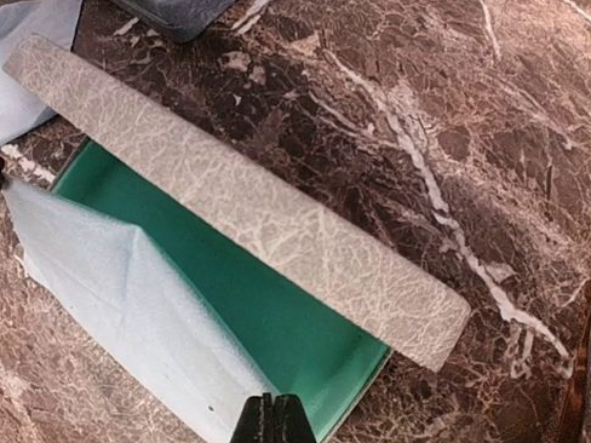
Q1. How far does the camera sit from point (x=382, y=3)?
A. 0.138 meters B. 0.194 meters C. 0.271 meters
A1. B

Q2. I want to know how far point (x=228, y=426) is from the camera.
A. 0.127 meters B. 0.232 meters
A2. A

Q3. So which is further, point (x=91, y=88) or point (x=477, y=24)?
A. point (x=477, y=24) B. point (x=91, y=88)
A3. A

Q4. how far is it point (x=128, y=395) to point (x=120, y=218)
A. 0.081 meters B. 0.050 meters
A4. A

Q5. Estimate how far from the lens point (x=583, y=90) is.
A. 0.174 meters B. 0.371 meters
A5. A

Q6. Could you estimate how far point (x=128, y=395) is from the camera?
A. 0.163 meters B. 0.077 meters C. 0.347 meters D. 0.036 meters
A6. A

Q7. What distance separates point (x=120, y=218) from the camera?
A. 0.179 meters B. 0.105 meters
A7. A

